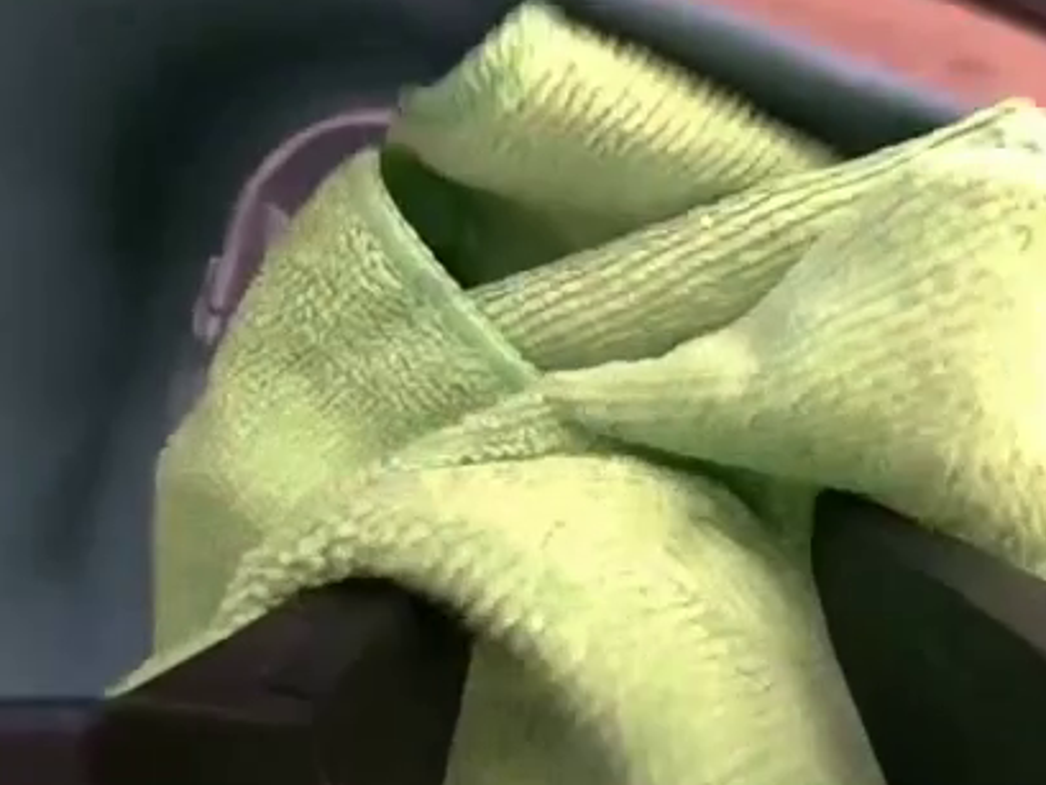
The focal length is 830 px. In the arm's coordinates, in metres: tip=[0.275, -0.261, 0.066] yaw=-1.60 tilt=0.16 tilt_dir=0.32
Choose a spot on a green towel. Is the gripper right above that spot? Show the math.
Green towel: at (620, 320)
Spot straight below the gripper: (661, 524)
Offset right in the image ≈ -0.006 m
Offset up in the image ≈ 0.027 m
Image right, in the arm's axes = (cos(yaw), sin(yaw)) = (cos(-1.60), sin(-1.60)) = (-0.029, -1.000)
Image up, in the arm's axes = (-sin(yaw), cos(yaw)) = (1.000, -0.029)
Move = offset right × image right + offset up × image up = -0.006 × (-0.029, -1.000) + 0.027 × (1.000, -0.029) = (0.027, 0.005) m
Goal = tip + move = (0.275, -0.261) + (0.027, 0.005) = (0.302, -0.256) m
Distance to move = √(0.027² + 0.005²) = 0.027 m
Lined up (within 0.02 m)? 0.027 ≥ 0.02, so no
